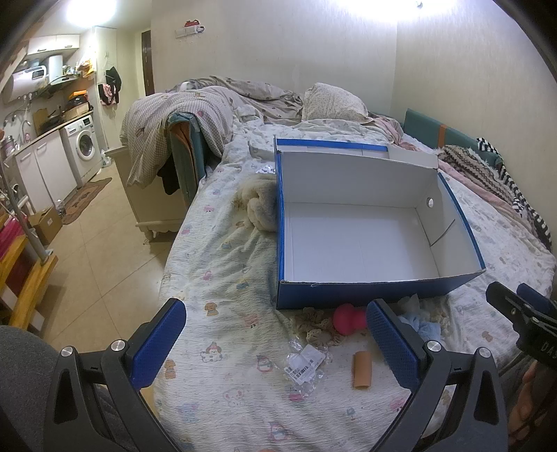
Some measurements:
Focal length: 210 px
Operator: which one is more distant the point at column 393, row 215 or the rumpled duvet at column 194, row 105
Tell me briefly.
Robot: The rumpled duvet at column 194, row 105, it's more distant.
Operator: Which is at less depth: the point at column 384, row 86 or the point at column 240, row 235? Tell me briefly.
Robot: It looks like the point at column 240, row 235 is nearer.
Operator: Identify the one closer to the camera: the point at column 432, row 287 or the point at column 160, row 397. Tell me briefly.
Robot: The point at column 160, row 397, by the look of it.
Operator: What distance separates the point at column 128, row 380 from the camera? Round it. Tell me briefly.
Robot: Maybe 0.04 m.
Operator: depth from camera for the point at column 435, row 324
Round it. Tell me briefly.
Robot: It's about 0.23 m away.
